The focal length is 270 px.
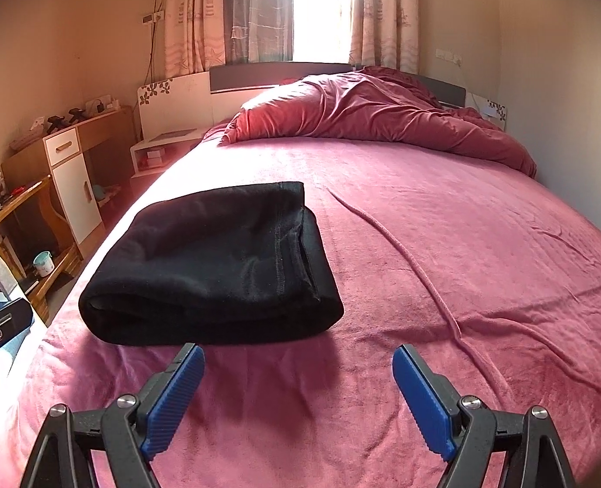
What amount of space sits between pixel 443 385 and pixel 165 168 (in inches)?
70.20

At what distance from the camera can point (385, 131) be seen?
101.8cm

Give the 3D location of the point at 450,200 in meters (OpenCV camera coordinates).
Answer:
(0.352, -0.109, 0.558)

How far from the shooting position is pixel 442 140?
1.00 metres

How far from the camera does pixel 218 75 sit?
1.47m

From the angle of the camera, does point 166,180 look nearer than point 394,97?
Yes

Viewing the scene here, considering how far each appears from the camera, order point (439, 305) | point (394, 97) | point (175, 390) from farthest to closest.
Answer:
point (394, 97) → point (439, 305) → point (175, 390)

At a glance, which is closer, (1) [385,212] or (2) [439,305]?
(2) [439,305]

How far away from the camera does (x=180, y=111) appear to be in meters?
1.57

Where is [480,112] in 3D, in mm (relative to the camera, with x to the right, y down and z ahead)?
(1389, -1069, 1573)

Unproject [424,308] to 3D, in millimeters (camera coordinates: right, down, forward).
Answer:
(143, 71, 281)

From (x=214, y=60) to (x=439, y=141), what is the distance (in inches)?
57.97

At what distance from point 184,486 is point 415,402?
19.3cm

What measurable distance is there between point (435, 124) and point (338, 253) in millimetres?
976

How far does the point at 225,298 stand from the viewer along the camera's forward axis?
22.1 centimetres

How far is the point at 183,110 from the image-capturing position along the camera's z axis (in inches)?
61.81

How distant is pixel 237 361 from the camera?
0.23m

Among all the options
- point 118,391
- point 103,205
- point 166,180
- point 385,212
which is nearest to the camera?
point 118,391

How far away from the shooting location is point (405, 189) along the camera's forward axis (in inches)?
23.16

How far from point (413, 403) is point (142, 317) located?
9.83 inches

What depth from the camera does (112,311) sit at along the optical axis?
0.22 m

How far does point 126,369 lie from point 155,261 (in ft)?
0.41

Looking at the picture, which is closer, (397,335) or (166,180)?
(397,335)
